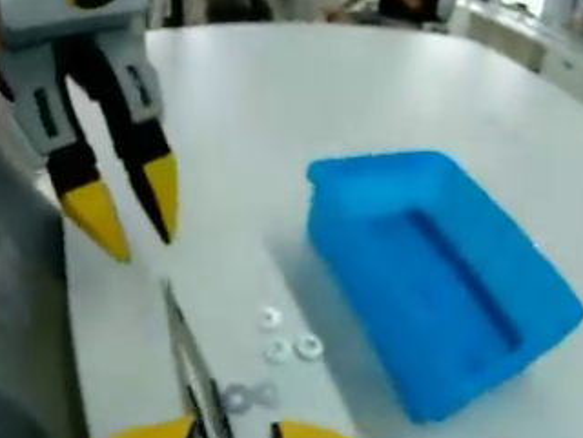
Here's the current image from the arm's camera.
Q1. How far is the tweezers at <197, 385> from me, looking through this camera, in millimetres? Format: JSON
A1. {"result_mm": 178}

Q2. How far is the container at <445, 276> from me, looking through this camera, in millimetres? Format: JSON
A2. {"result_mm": 257}

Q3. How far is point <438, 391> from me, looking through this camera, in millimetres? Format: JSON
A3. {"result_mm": 155}

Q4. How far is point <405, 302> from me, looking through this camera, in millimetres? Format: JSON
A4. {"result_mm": 175}

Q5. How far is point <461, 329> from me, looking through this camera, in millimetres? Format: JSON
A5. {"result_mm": 224}

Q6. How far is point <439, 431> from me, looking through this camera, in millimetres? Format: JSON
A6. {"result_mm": 174}

